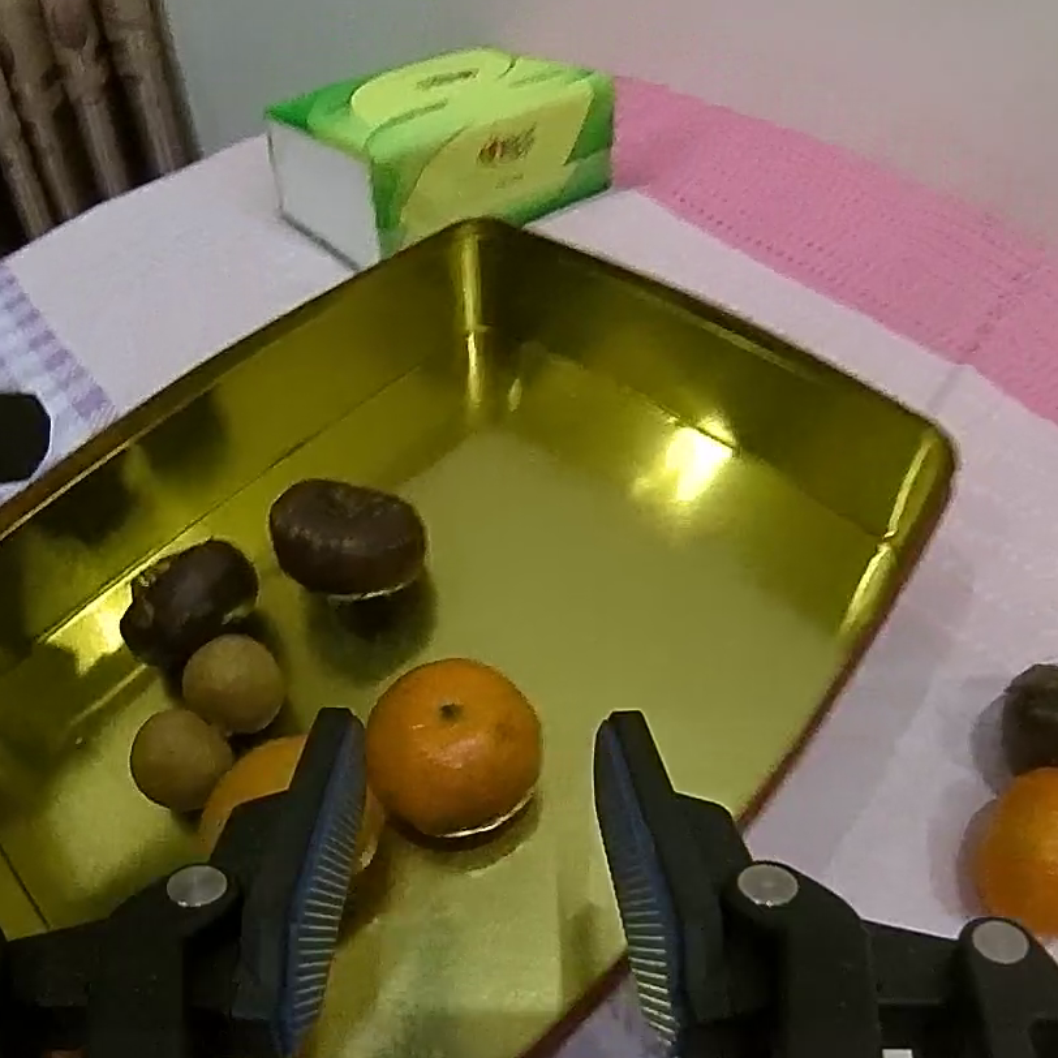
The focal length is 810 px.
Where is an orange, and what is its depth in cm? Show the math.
Pixel: (450, 735)
Edges: (453, 658), (453, 837)
Span in the image = 837 - 658 = 179 px
Physical span ~ 3.8 cm
Distance from the camera = focal length * physical span / span in the image = 810 * 3.8 / 179 = 17.2 cm
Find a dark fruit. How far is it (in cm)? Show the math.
Pixel: (348, 541)
Edges: (270, 525), (426, 557)
Span in the image = sqrt((426 - 270)**2 + (557 - 525)**2) = 159 px
Physical span ~ 4.0 cm
Distance from the camera = focal length * physical span / span in the image = 810 * 4.0 / 159 = 20.4 cm
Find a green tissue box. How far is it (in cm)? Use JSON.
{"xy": [385, 158], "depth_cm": 28.2}
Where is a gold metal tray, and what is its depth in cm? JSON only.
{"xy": [674, 517], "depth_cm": 23.0}
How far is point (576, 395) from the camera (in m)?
0.265
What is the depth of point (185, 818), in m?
0.179
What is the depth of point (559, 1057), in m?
0.140
